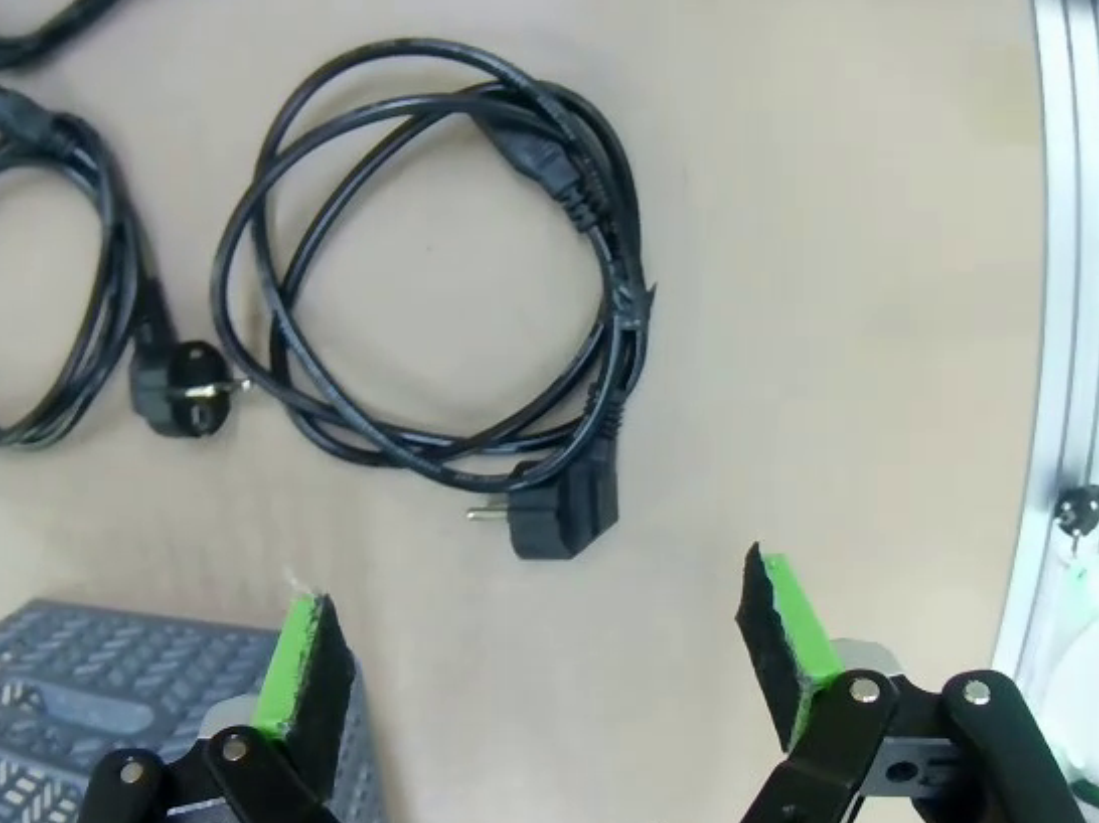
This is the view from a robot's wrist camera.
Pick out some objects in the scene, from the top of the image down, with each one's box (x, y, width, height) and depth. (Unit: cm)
1. black power cable: [211, 38, 441, 519], 25.3 cm
2. black plug: [475, 115, 121, 116], 24.3 cm
3. black plug: [129, 278, 121, 161], 24.8 cm
4. black plug: [467, 437, 151, 122], 25.6 cm

